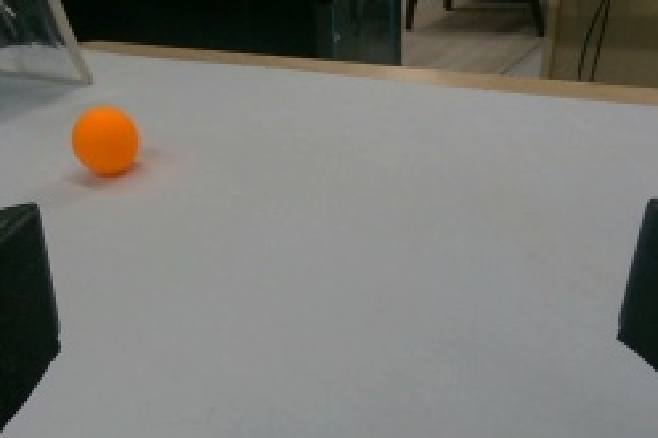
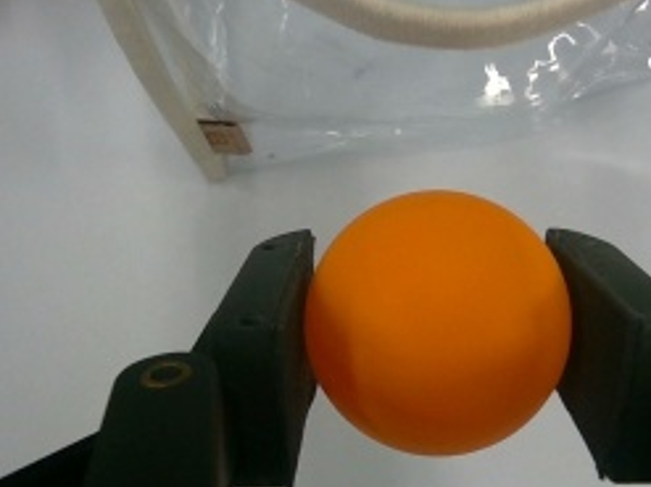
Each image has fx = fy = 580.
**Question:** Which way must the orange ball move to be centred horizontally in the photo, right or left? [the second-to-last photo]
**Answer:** right

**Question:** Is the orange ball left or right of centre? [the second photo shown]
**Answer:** right

